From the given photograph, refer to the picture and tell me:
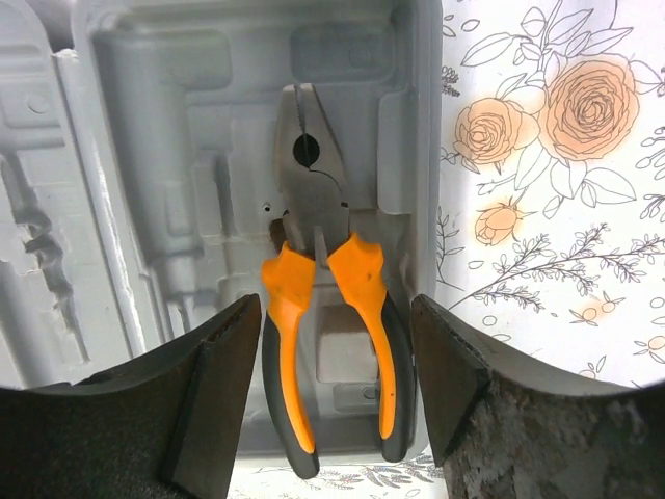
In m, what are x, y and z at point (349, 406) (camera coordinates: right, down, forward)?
(0.006, 0.073, 0.194)

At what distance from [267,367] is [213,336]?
0.172 feet

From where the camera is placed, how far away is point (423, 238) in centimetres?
16.1

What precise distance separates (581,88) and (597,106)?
0.010 m

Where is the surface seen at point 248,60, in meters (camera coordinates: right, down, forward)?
(-0.032, -0.071, 0.148)

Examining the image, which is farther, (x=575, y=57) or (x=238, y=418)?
(x=575, y=57)

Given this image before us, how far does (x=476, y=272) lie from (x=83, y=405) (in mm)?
166

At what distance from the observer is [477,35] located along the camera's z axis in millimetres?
152

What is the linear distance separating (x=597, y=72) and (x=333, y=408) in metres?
0.183

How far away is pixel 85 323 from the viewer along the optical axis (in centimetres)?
18.2

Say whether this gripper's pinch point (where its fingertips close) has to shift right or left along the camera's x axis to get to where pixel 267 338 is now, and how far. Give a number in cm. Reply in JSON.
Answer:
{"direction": "left", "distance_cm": 2.4}

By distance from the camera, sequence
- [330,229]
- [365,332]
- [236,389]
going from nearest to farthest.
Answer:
1. [236,389]
2. [330,229]
3. [365,332]

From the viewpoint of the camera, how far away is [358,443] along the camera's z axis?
19.2cm

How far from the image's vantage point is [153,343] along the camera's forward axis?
17.7cm

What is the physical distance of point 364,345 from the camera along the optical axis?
0.569 ft

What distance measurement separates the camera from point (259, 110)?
0.487 ft

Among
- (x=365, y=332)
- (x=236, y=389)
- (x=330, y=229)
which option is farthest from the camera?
(x=365, y=332)

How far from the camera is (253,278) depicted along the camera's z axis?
0.173 meters

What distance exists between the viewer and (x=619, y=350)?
199mm

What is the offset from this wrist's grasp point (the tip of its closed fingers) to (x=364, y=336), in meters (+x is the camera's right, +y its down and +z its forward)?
(0.012, 0.016, 0.023)

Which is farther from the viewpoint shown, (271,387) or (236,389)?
(271,387)

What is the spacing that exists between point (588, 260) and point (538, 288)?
0.082 feet

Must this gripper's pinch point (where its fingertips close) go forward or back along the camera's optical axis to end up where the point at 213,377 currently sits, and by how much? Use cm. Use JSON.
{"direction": "back", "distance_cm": 5.4}

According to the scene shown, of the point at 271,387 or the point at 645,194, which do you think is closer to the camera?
the point at 271,387

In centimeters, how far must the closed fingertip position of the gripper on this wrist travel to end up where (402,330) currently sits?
3.3

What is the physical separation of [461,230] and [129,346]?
157 millimetres

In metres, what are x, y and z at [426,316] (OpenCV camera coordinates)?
(0.028, 0.019, 0.125)
